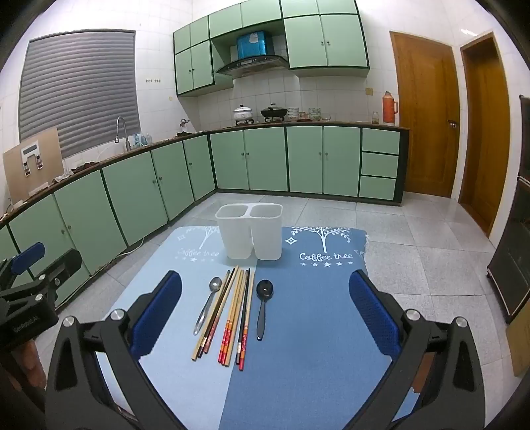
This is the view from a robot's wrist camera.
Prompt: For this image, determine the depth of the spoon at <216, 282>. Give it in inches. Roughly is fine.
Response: About 17 inches

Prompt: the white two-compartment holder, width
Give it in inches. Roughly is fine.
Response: About 6 inches

